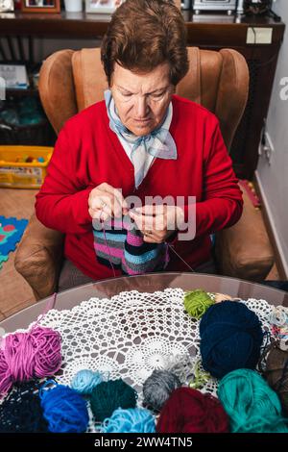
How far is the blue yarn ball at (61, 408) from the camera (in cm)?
79.5
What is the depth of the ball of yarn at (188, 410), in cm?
75.4
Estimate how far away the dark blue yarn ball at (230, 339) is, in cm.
88.7
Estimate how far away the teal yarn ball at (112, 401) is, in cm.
83.1
